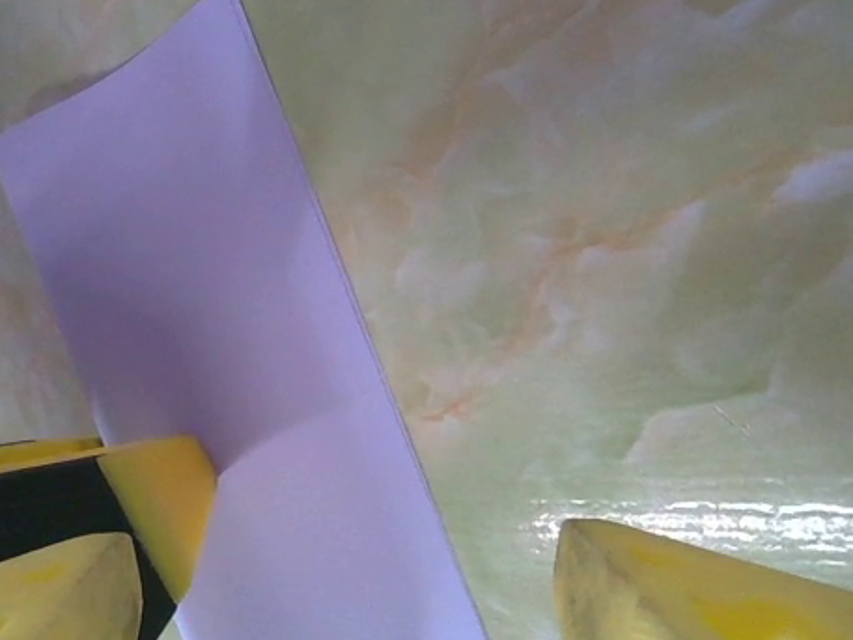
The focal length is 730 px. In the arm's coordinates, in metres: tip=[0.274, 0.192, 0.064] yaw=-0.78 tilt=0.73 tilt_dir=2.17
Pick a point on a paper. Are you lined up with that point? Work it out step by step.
Paper: pixel (215, 333)
Spot straight below the gripper: (535, 408)
Error right in the image: about -0.086 m
Error up in the image: about -0.004 m
Image right, in the arm's axes = (cos(yaw), sin(yaw)) = (cos(-0.78), sin(-0.78)) = (0.711, -0.703)
Image up, in the arm's axes = (-sin(yaw), cos(yaw)) = (0.703, 0.711)
Move = error right * image right + error up * image up = -0.086 * (0.711, -0.703) + (-0.004) * (0.703, 0.711) = (-0.064, 0.058) m
Goal = tip + move = (0.274, 0.192) + (-0.064, 0.058) = (0.210, 0.250) m
Length of the move = sqrt((-0.064)^2 + 0.058^2) = 0.086 m
Lined up (within 0.02 m)? 0.086 >= 0.02, so no
